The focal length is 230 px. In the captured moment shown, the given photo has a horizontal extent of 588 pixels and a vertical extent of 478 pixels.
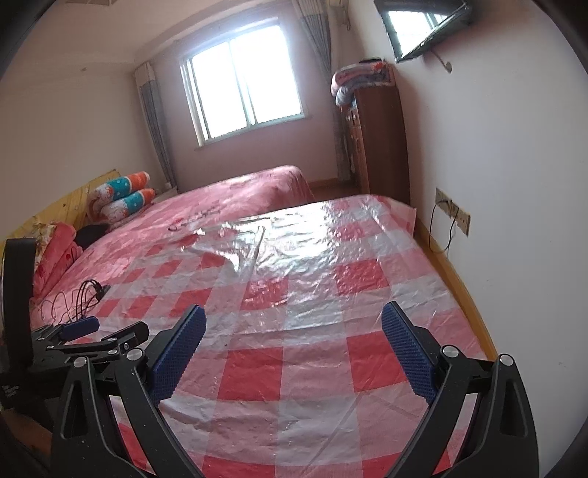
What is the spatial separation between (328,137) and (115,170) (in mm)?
2630

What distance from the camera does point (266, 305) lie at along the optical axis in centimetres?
24.2

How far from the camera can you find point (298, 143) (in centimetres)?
245.0

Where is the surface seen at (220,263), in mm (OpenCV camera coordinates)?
(-121, 33, 350)

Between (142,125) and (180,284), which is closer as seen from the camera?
(180,284)

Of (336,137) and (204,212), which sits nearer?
(204,212)

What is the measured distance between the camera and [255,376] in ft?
0.542

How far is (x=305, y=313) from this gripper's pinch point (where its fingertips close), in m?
0.096

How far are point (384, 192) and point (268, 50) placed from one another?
2.200 metres

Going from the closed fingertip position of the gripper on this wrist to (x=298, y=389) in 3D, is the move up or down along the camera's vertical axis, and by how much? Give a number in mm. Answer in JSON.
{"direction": "down", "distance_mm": 76}

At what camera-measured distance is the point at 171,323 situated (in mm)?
244

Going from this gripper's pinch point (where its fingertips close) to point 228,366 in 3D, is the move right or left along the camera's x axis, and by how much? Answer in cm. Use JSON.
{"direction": "left", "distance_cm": 6.3}

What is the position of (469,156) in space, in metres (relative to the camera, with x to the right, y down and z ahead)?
(0.648, -0.325, 0.617)

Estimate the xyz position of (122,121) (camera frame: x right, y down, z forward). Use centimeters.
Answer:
(-232.1, -162.7, 202.4)

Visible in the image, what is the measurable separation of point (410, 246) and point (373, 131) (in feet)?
4.351

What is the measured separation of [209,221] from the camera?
86.7cm

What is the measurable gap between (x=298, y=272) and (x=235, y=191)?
3.667 ft

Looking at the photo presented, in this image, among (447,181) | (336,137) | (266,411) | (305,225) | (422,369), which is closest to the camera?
(422,369)

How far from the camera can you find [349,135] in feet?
6.548

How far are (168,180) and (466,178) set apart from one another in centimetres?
330.3

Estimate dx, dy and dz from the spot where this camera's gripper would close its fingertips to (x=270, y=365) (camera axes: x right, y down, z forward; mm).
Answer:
(-23, 67, 44)

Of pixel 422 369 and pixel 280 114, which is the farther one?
pixel 280 114

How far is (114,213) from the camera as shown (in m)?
1.572

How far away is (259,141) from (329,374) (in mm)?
2725

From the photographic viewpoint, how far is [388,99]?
1173 millimetres

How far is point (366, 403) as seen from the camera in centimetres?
12.5

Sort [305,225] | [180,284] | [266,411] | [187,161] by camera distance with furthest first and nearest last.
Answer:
[187,161] → [305,225] → [180,284] → [266,411]
